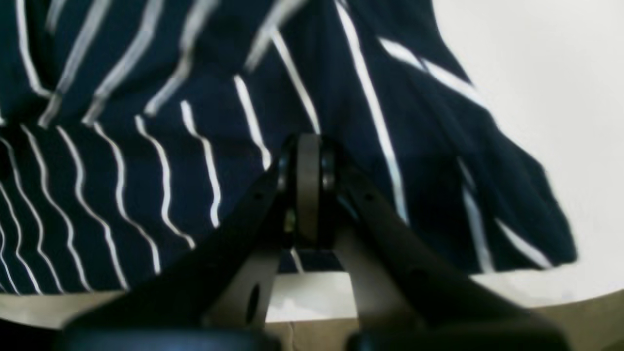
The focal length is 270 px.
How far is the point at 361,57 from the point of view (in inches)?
4.30

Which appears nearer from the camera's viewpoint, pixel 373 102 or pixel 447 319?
pixel 447 319

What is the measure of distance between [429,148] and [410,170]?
0.042 ft

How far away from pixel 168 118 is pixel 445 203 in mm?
142

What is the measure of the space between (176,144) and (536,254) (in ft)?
0.60

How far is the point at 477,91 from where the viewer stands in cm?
10.7

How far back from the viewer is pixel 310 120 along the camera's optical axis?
0.12 m

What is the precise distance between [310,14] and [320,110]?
1.53 inches

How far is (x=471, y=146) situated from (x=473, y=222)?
35 mm

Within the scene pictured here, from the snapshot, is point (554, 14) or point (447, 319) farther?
point (554, 14)

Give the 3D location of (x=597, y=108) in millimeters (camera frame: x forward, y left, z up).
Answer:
(100, -108, 25)

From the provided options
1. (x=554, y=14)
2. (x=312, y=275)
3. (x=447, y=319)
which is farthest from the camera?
(x=312, y=275)

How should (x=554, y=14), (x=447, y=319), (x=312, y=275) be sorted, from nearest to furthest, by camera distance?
(x=447, y=319) → (x=554, y=14) → (x=312, y=275)

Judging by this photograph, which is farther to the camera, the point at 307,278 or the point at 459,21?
the point at 307,278

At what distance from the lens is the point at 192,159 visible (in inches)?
5.68

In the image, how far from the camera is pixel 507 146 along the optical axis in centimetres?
10.9

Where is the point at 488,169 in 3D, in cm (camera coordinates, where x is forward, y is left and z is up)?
(11.2, -7.4, 0.3)

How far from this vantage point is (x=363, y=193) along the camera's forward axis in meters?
0.08

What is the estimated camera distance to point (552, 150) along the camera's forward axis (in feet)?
0.35

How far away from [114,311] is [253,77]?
10.6cm

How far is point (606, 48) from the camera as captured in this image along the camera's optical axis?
0.312 ft

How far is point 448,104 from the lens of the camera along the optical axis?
10.9 centimetres

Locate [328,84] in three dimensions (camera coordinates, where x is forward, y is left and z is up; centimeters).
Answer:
(11.7, -0.7, 4.0)
